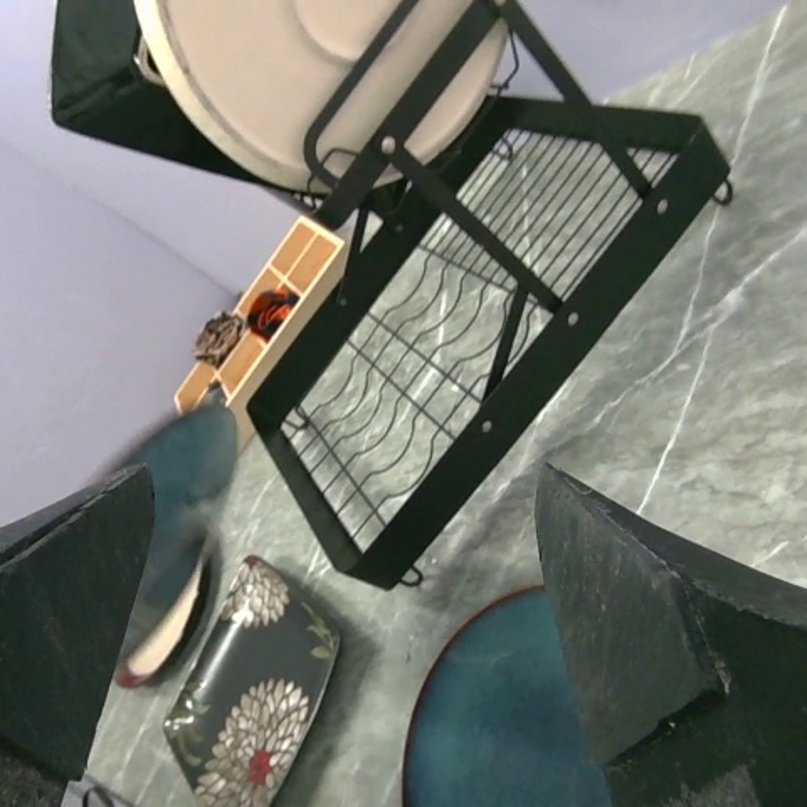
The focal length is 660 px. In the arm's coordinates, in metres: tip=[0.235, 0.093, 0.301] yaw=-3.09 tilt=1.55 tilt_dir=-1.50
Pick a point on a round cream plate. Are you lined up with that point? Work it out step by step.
Round cream plate: at (253, 68)
Spot straight below the gripper: (804, 712)
Error right in the picture ≈ -0.053 m
Error up in the picture ≈ 0.252 m
Picture right, in the arm's axes = (cos(yaw), sin(yaw)) = (cos(-3.09), sin(-3.09)) = (-0.999, -0.052)
Picture up, in the arm's axes = (-sin(yaw), cos(yaw)) = (0.052, -0.999)
Move = error right * picture right + error up * picture up = -0.053 * (-0.999, -0.052) + 0.252 * (0.052, -0.999) = (0.066, -0.249) m
Target = tip + move = (0.235, 0.093) + (0.066, -0.249) = (0.301, -0.156) m
Length of the move = sqrt(0.066^2 + (-0.249)^2) = 0.258 m
Lined up (within 0.02 m)? 0.258 >= 0.02, so no
